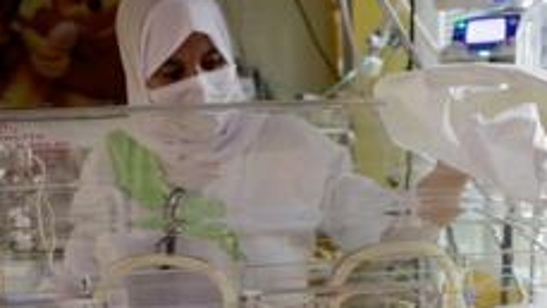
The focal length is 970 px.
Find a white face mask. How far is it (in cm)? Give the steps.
Location: (197, 122)
Edges: (161, 137), (237, 79)
Size in pixels = √((237 − 161)² + (137 − 79)²) = 96 px
Actual size ≈ 15.2 cm
Depth = focal length × actual size / size in pixels = 970 × 15.2 / 96 = 153.6 cm
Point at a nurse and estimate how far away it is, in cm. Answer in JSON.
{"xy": [211, 168], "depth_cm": 157.7}
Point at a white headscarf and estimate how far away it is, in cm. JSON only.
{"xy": [151, 48], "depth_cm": 165.5}
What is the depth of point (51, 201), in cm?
143.8
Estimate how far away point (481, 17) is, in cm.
181.0
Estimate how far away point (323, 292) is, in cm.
133.5
